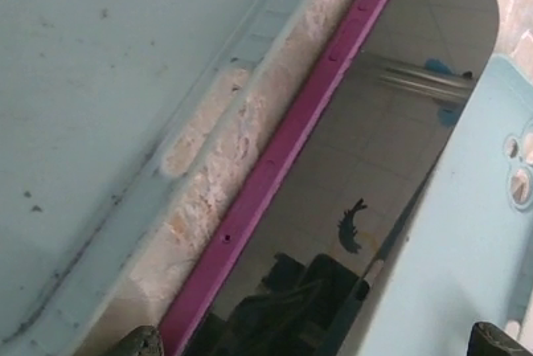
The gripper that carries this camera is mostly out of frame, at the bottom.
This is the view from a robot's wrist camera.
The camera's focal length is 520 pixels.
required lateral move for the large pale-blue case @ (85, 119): left
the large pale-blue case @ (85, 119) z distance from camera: 0.074 metres
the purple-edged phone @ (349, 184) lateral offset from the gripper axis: 0.009 metres right
